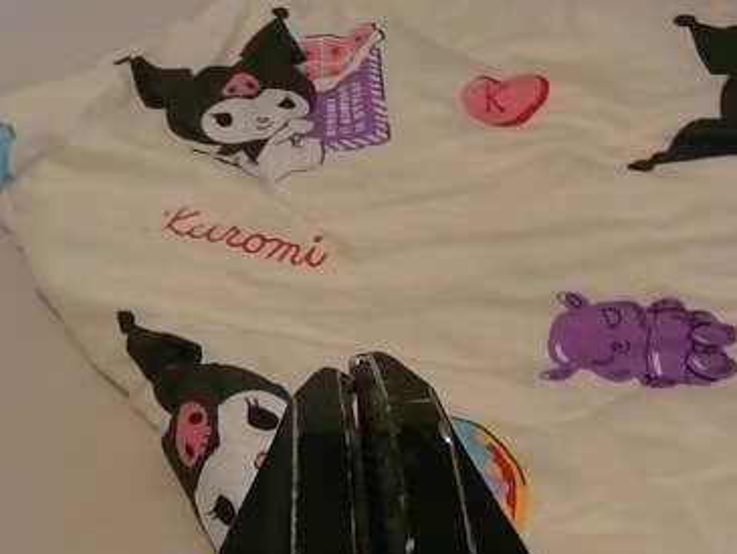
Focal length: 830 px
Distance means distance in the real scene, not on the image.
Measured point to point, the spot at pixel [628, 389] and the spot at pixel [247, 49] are 52.0 cm apart.
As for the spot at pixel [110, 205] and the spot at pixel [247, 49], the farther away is the spot at pixel [247, 49].
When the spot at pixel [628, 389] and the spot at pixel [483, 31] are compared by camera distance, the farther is the spot at pixel [483, 31].
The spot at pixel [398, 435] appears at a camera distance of 8.1 cm.
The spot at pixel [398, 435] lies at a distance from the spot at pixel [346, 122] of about 68.1 cm.
